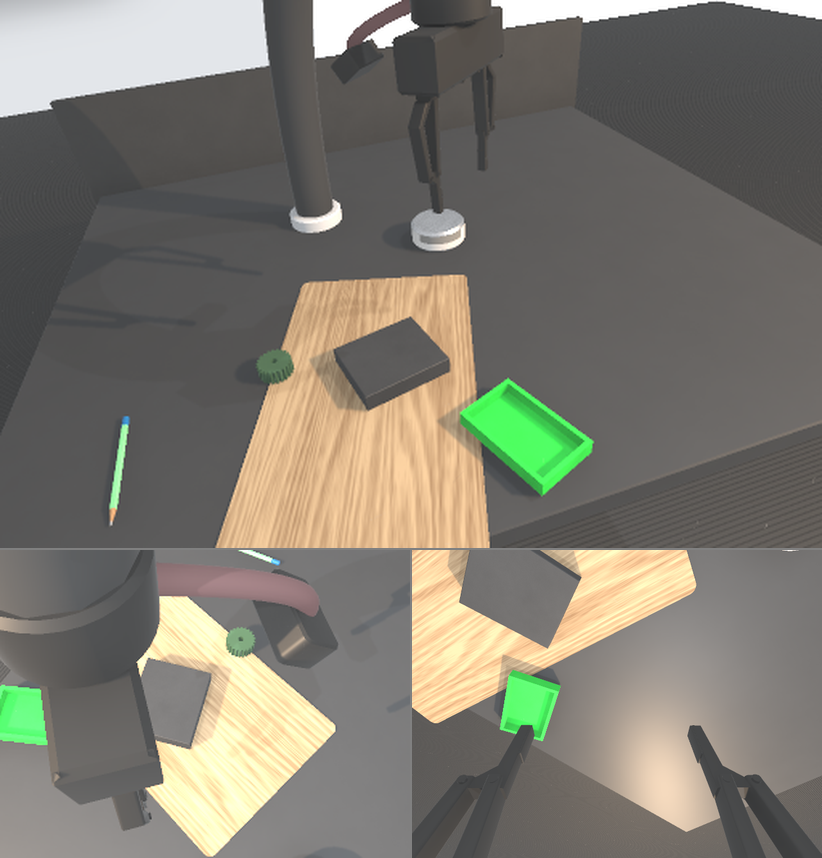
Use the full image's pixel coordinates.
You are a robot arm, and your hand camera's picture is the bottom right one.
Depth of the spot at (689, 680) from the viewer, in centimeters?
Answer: 36.4cm
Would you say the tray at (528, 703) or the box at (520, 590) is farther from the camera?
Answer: The tray
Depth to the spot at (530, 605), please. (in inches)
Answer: 10.8in
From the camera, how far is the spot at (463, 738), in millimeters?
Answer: 1426mm
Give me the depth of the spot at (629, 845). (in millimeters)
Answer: 2287mm
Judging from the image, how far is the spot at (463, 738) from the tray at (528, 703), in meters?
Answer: 1.316m
